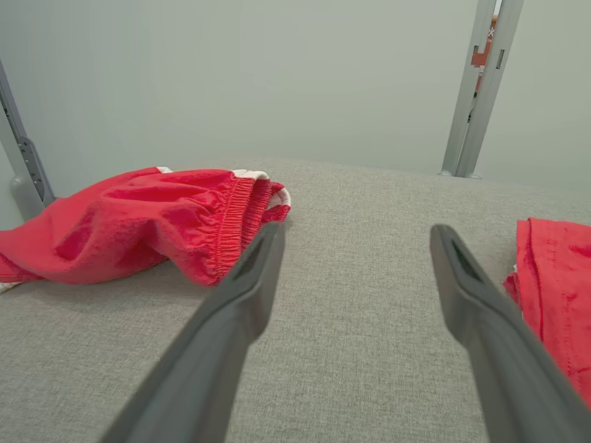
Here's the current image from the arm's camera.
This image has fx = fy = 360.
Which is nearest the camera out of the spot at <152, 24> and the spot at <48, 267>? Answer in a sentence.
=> The closer one is the spot at <48, 267>.
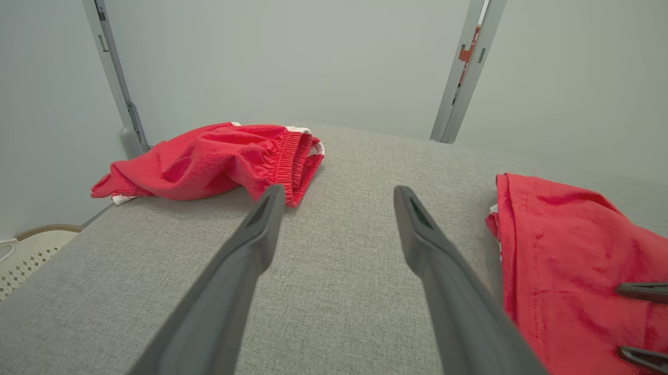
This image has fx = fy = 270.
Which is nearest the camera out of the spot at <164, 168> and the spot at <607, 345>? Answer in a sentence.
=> The closer one is the spot at <607, 345>.
